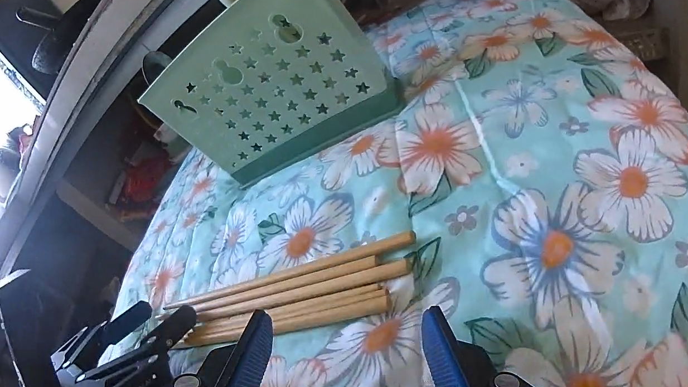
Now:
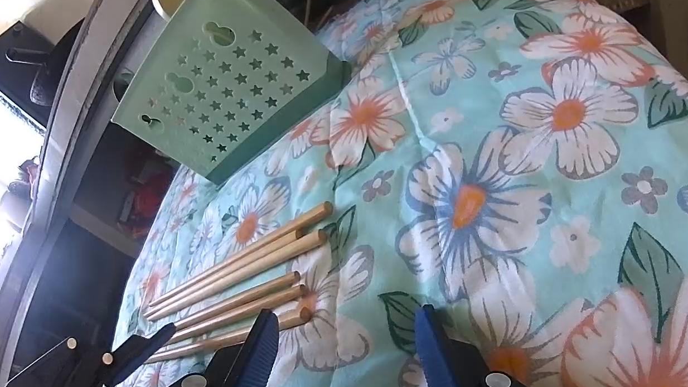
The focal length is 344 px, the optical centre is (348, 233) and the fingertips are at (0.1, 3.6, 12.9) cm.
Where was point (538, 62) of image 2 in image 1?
[605, 124]
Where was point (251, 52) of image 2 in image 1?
[315, 54]
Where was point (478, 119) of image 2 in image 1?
[554, 170]
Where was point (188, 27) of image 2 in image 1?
[252, 16]
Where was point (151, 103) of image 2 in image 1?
[190, 89]
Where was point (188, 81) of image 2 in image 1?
[238, 72]
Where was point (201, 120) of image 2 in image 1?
[241, 116]
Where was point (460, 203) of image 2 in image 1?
[548, 246]
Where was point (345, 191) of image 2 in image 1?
[426, 221]
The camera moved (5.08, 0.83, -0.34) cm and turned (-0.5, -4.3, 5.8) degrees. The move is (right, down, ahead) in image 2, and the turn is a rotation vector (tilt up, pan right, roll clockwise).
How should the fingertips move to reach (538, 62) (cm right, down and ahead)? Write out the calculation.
Match in image 1: (605, 124)
Lens distortion: too large to triangulate
Estimated depth ≈ 13.3 cm
Right of the camera ≈ 9.2 cm
Down from the camera ≈ -8.3 cm
From the fingertips = (right, down, depth) − fingertips = (9.2, -8.3, 13.3) − (0.1, 3.6, 12.9) = (9.1, -11.9, 0.4) cm
Would the fingertips close on that exact spot? no
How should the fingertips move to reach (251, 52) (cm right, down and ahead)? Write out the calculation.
Match in image 1: (315, 54)
Lens distortion: too large to triangulate
Estimated depth ≈ 21.4 cm
Right of the camera ≈ -7.0 cm
Down from the camera ≈ -13.0 cm
From the fingertips = (right, down, depth) − fingertips = (-7.0, -13.0, 21.4) − (0.1, 3.6, 12.9) = (-7.1, -16.6, 8.5) cm
Would the fingertips close on that exact spot? no
